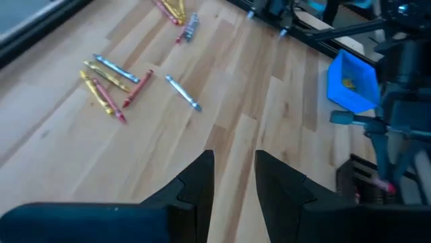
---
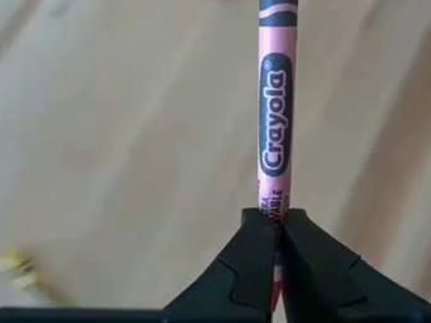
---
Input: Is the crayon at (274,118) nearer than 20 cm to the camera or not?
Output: Yes.
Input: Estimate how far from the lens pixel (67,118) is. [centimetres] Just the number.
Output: 23.8
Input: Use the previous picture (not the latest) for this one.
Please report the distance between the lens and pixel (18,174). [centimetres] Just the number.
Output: 26.2
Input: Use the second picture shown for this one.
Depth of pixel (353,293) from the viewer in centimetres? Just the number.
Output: 6.1
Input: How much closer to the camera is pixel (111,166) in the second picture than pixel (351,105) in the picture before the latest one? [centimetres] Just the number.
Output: 29.1
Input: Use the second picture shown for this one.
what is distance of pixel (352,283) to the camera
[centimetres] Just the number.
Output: 6.4
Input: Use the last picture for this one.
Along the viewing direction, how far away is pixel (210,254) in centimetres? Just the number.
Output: 24.5
